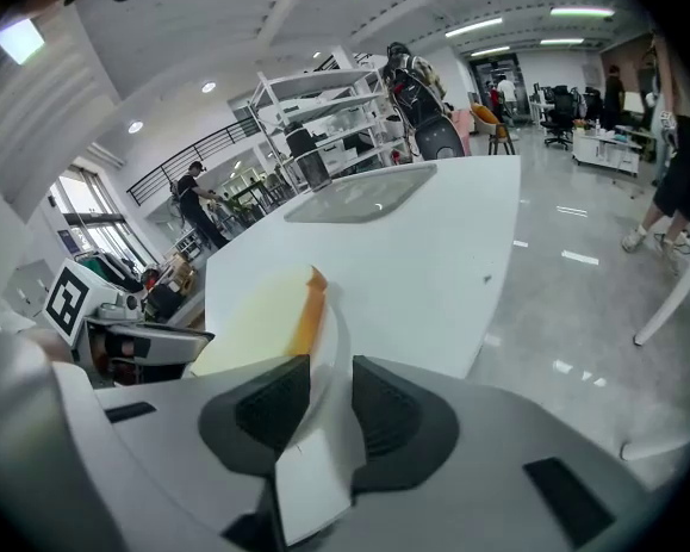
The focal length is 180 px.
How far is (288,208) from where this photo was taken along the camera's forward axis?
0.615 metres

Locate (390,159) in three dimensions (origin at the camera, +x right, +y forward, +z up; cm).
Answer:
(90.7, 307.4, 224.2)

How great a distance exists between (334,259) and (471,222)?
0.542 feet

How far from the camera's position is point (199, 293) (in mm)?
1935

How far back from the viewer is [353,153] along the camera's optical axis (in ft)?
7.358

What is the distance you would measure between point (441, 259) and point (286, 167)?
253.4cm

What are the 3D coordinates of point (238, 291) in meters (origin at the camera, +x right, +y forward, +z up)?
(-0.177, 0.272, -0.027)

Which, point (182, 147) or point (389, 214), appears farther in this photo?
point (182, 147)

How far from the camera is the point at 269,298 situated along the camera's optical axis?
13.5 cm

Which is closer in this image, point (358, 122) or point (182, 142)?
point (358, 122)

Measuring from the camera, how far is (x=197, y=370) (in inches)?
4.66

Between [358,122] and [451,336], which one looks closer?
[451,336]

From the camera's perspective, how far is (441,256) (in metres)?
0.157

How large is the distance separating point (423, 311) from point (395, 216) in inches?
6.43

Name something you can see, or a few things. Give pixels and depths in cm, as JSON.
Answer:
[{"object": "bread", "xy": [262, 322], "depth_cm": 12.3}, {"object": "plate", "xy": [331, 353], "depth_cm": 12.9}]

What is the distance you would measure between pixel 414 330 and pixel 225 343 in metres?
0.142

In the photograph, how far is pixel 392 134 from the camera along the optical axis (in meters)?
3.103

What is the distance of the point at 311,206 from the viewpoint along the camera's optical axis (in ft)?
1.483
